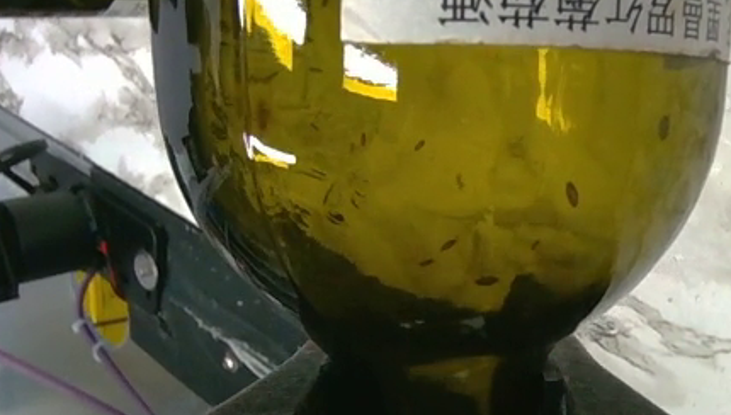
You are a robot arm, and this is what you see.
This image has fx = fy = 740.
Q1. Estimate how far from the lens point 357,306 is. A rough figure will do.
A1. 3 inches

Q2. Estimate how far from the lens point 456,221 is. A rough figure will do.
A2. 3 inches

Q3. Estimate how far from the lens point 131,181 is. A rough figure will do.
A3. 22 inches

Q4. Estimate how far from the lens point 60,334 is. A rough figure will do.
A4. 28 inches

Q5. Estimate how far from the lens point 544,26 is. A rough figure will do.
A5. 3 inches

